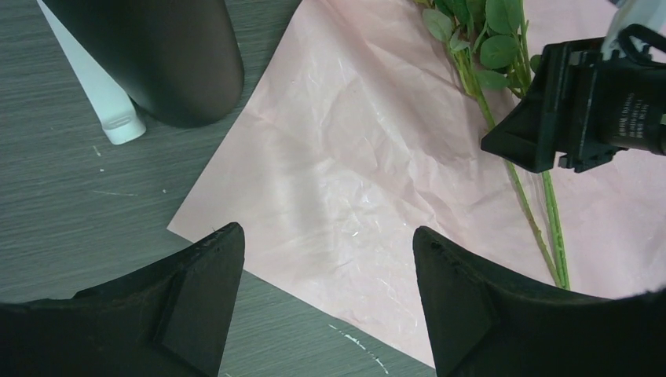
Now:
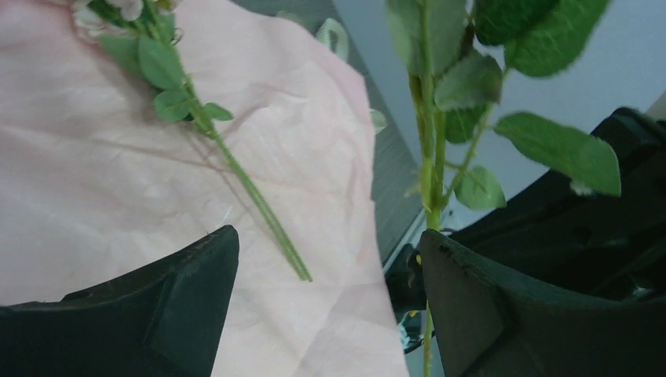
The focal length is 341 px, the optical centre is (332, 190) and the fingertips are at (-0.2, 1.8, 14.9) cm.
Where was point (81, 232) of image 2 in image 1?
[394, 141]
